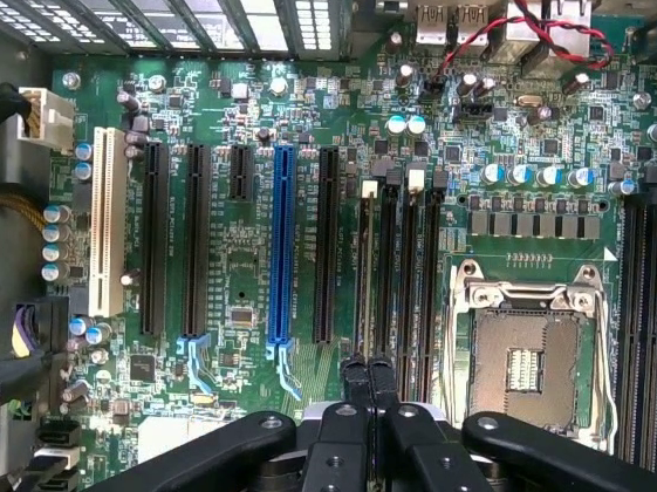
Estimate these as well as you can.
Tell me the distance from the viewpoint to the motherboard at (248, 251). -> 8.7 inches.
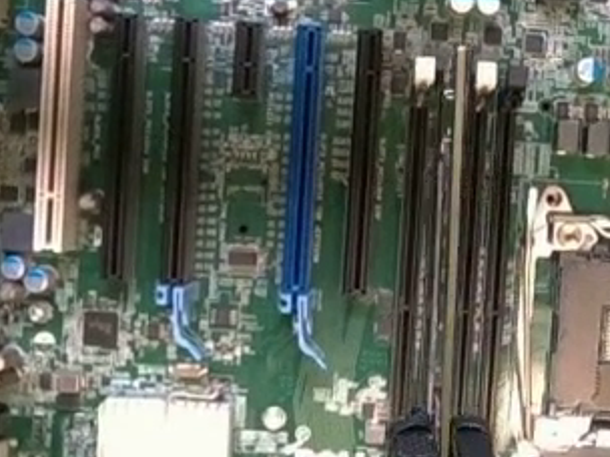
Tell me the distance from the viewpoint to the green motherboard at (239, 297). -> 11.0 inches.
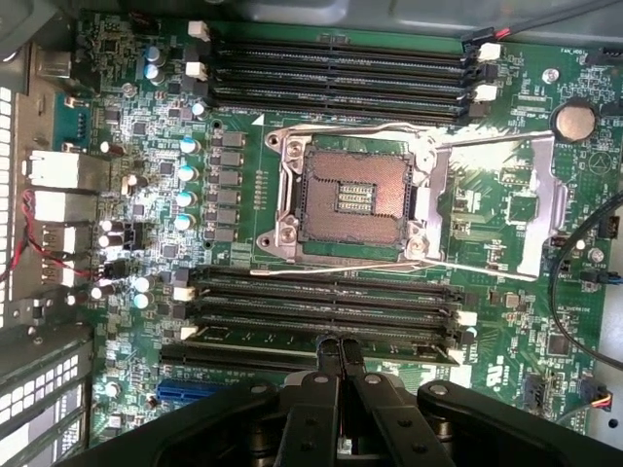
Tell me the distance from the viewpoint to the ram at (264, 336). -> 8.3 inches.
